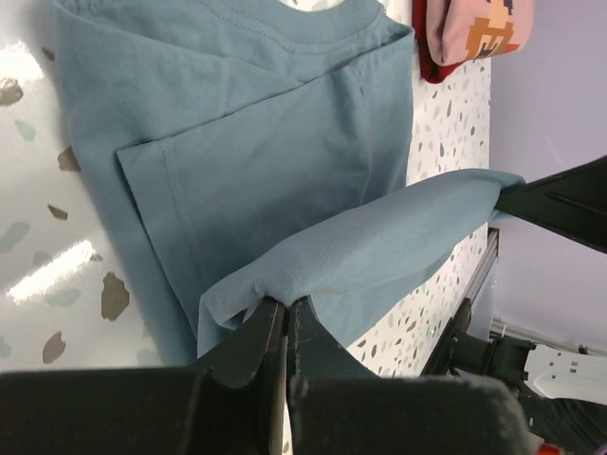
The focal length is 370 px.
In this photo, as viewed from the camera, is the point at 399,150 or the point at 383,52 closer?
the point at 383,52

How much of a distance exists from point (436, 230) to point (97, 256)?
17.8 centimetres

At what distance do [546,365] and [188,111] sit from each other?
1.953 ft

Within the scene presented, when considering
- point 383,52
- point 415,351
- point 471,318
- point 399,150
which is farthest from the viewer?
point 471,318

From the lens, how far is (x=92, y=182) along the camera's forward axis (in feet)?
0.539

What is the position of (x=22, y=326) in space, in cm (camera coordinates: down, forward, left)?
(4.1, 15.5, 12.2)

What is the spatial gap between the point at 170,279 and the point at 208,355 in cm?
13.0

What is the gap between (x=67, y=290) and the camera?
0.166 m

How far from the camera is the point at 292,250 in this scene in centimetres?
14.4

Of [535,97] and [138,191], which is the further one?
[535,97]

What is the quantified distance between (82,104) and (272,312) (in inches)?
4.84

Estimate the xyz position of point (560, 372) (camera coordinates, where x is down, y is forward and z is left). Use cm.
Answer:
(20.0, 51.6, -35.4)

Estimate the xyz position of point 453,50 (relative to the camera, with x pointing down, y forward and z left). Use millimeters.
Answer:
(-172, 350, -138)

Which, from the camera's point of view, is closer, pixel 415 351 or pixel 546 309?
pixel 415 351

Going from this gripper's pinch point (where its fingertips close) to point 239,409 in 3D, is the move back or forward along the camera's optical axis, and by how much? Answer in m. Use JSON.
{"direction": "back", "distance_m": 0.102}

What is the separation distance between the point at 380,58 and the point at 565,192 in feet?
0.574

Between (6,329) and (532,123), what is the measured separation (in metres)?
0.728

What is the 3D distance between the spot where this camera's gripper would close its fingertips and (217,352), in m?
0.068

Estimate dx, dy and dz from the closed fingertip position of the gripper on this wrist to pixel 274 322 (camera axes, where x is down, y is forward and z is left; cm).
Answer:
(0.1, -4.7, 0.1)

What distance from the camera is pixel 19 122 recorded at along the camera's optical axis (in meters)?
0.142

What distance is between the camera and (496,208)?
28.6 cm

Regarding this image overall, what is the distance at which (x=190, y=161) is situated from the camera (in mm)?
197

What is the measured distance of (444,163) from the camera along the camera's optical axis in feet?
1.637

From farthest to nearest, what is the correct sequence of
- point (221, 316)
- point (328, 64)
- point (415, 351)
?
point (415, 351), point (328, 64), point (221, 316)

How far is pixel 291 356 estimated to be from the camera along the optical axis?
0.080 m

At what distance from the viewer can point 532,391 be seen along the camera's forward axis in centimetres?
54.3

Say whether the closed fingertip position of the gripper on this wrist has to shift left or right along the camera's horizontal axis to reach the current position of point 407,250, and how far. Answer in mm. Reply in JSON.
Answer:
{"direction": "right", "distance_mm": 59}
